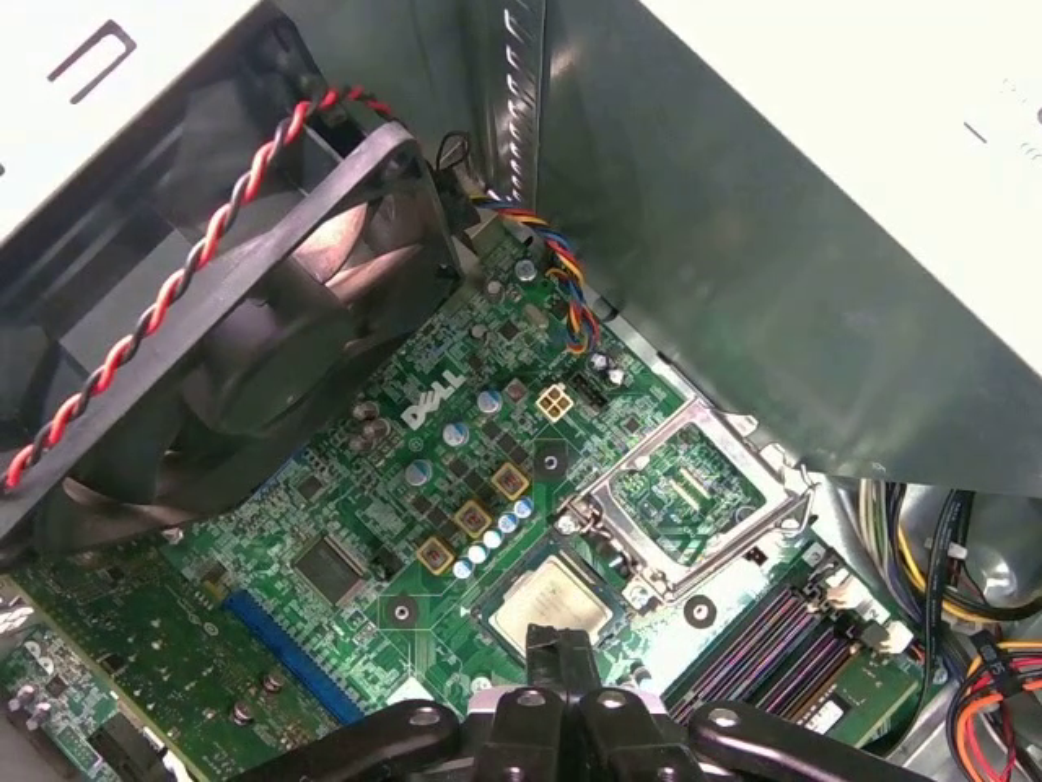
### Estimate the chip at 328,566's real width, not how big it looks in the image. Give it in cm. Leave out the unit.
2.4

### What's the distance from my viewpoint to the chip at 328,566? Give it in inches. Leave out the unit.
9.0

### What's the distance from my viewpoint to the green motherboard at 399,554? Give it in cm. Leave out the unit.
23.2

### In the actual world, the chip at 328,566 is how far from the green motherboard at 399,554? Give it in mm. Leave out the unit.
26

